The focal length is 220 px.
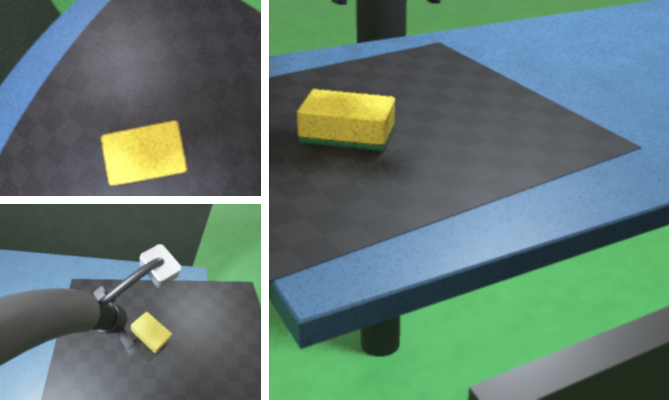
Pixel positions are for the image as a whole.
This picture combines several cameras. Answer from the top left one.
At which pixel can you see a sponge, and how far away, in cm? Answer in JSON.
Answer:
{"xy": [144, 152], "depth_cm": 24.2}

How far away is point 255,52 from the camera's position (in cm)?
30.5

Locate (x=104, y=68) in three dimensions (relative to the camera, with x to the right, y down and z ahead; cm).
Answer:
(-3.8, -4.5, 32.0)

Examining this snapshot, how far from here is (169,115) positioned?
0.289 meters

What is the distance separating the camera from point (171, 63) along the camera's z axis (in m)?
0.311

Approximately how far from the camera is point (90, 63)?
12.80 inches

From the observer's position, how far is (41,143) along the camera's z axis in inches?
11.71

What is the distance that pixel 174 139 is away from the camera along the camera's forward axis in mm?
243

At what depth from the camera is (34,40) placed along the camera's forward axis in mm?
650

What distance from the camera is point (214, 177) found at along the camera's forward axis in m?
0.259

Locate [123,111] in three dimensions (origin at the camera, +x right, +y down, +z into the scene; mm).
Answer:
(-10, 19, 297)
